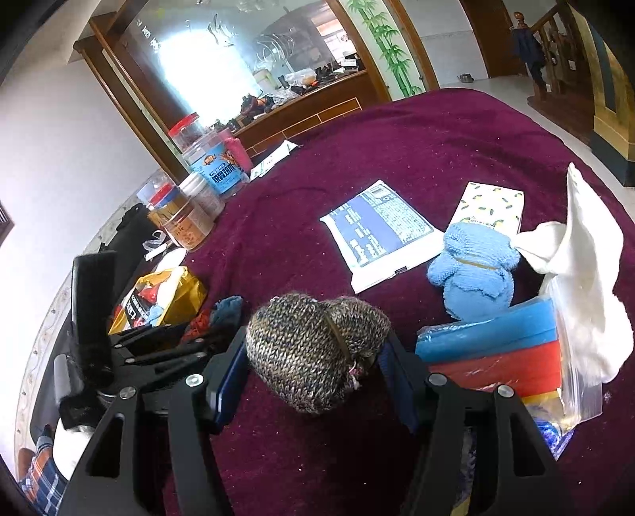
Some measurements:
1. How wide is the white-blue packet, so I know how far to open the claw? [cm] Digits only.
7.7
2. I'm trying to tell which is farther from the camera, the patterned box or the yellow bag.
yellow bag
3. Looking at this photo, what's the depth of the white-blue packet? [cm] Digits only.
20.3
